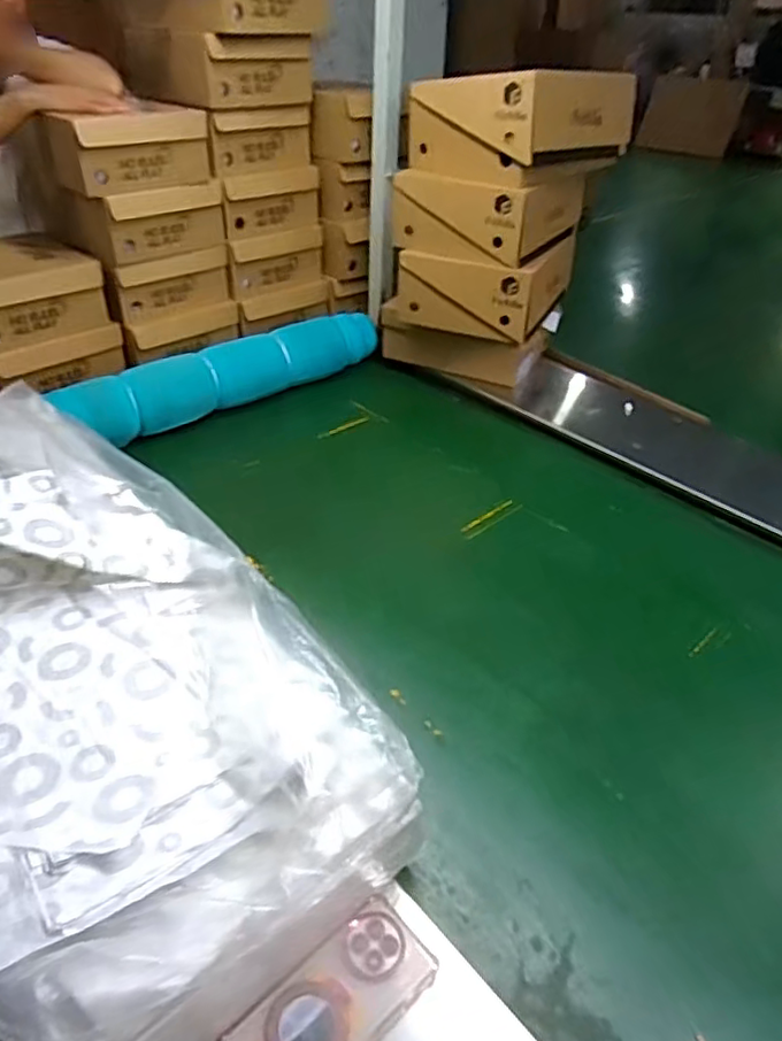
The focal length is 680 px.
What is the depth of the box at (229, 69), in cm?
139.6
